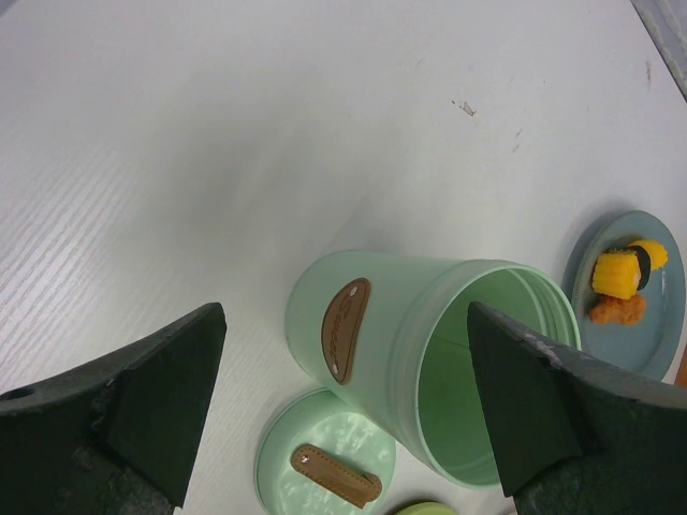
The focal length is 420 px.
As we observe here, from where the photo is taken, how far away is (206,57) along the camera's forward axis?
265 millimetres

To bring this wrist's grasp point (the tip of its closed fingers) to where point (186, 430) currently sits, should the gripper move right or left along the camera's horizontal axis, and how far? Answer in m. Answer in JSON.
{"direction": "left", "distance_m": 0.043}

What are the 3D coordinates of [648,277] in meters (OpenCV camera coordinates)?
(0.324, 0.022, 0.449)

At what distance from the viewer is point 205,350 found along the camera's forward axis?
0.13m

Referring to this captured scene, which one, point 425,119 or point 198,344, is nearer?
point 198,344

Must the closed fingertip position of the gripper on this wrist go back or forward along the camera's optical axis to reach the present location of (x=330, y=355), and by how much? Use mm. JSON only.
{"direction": "forward", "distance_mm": 82}

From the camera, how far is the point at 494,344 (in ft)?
0.39

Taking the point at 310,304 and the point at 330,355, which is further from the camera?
the point at 310,304

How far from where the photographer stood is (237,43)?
0.896ft

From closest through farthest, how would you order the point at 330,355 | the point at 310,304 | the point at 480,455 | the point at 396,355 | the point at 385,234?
the point at 396,355
the point at 480,455
the point at 330,355
the point at 310,304
the point at 385,234

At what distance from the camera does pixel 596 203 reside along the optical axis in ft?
1.49

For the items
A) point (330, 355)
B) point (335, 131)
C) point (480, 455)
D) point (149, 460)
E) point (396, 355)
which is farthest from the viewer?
point (335, 131)

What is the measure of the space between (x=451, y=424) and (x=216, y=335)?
0.14m

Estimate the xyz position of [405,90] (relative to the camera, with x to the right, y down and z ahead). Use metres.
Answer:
(0.044, -0.133, 0.335)

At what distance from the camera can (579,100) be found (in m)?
0.43

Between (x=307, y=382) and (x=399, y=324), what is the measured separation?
0.15 m

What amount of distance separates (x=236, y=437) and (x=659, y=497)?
0.894 feet

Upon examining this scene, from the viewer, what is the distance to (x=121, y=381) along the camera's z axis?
3.28 inches

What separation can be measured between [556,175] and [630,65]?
180 mm

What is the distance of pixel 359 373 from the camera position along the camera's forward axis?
0.671ft

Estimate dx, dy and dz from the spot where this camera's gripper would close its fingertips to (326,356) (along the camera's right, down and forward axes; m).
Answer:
(-0.011, 0.037, 0.087)

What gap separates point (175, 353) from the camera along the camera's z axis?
0.353 ft

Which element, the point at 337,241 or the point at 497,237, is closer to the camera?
the point at 337,241

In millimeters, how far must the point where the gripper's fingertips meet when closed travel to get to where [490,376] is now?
53

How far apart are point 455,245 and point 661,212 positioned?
1.094ft

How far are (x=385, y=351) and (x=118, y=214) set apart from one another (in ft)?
0.58

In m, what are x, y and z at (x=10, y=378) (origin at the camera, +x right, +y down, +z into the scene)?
(-0.186, 0.067, 0.227)
